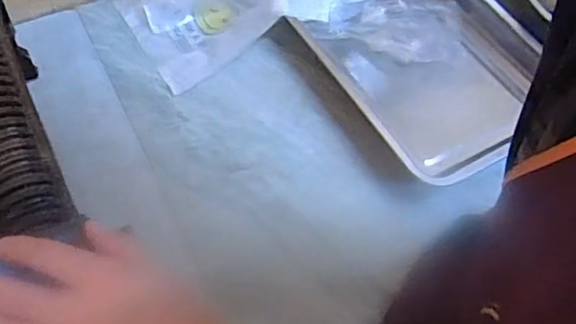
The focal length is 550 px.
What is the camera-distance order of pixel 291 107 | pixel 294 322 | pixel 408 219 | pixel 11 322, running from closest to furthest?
pixel 11 322 → pixel 294 322 → pixel 408 219 → pixel 291 107

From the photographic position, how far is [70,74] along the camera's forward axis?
75.1 cm

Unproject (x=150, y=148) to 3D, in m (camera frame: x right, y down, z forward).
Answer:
(-0.179, -0.017, 0.703)

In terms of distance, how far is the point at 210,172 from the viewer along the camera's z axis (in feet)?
2.265

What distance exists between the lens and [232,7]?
0.826 meters

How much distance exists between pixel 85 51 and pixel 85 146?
0.168m

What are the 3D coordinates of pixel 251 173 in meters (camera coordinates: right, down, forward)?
(-0.046, 0.014, 0.692)

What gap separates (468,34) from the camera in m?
0.829

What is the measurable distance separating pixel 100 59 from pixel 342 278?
455 millimetres

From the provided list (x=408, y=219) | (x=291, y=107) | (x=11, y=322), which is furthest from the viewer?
(x=291, y=107)

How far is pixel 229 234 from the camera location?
655 mm

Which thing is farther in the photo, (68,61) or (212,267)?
(68,61)

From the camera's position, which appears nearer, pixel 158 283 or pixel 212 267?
pixel 158 283

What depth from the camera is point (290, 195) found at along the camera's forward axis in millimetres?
685

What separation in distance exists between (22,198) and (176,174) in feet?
0.946

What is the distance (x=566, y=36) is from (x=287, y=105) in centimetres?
49.2

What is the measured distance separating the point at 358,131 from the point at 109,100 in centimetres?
34.1

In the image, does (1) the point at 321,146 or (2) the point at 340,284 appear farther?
(1) the point at 321,146

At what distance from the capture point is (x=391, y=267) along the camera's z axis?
658 mm

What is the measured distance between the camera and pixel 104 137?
703 mm

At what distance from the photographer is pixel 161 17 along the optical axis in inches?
31.84

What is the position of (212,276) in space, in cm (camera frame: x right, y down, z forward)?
(-8.9, 13.3, 63.1)

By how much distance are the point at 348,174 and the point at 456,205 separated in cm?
13.4
